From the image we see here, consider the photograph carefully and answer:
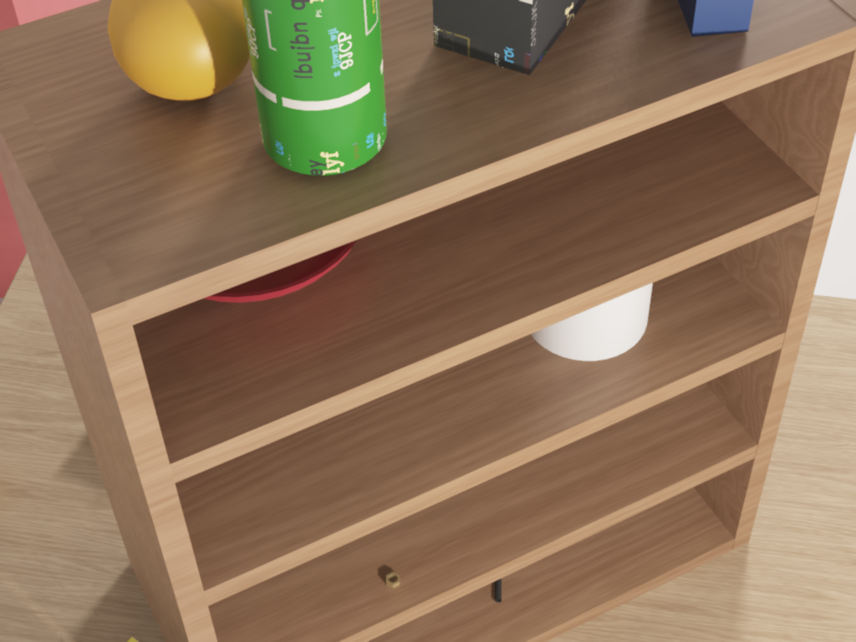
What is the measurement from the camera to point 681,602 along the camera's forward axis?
119.8 cm

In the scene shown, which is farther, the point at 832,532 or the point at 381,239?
the point at 832,532

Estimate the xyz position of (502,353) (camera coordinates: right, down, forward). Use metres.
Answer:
(0.053, 0.023, 1.012)

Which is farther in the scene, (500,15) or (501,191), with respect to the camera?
(501,191)

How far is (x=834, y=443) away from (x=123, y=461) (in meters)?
0.713

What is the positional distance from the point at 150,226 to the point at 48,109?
11.7 cm

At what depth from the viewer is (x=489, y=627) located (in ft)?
3.828

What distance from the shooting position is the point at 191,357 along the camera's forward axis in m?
0.840

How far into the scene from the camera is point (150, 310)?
0.701m

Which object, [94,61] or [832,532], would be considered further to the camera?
[832,532]

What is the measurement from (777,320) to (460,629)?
0.366 meters

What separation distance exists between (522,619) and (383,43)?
0.546 meters

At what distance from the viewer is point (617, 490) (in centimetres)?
109.3

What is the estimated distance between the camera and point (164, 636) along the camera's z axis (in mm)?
1175

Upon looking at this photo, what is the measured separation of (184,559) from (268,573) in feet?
0.238

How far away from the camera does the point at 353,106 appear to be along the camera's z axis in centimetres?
71.0

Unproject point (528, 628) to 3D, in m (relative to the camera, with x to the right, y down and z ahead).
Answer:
(0.082, 0.251, 1.166)

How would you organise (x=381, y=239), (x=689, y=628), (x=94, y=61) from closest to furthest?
(x=94, y=61), (x=381, y=239), (x=689, y=628)

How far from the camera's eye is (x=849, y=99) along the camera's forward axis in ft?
2.832

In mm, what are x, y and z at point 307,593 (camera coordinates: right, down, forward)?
(-88, 198, 1039)

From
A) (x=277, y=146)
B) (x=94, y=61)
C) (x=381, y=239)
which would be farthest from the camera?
(x=381, y=239)

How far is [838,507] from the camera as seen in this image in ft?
4.125

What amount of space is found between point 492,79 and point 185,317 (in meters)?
0.235
